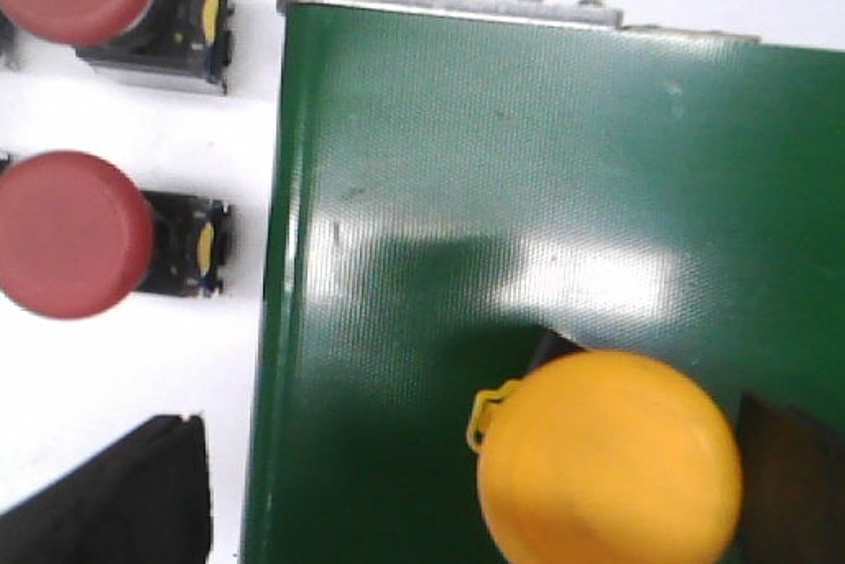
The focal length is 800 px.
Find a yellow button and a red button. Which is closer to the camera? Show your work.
Yellow button: pixel (609, 477), depth ≈ 11.9 cm
Red button: pixel (64, 224), depth ≈ 18.3 cm
Comparison: 11.9 < 18.3
Answer: yellow button
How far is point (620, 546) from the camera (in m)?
0.12
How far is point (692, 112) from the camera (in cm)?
19.0
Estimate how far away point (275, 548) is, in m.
0.19
